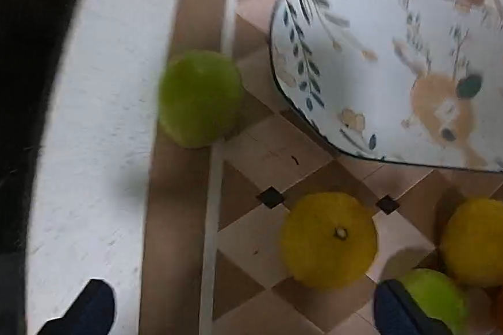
From the camera's viewpoint, should the green lime be moved right or left to close the sideways gap to the small green fruit seen at (441, 298)?
right
Suppose the small green fruit seen at (441, 298) moved straight down the image without any sideways drift. Would it end up in the right half of the frame?
yes
Which arrow key, left or right, moves a cursor on this image from the yellow citrus toward the green lime?
left
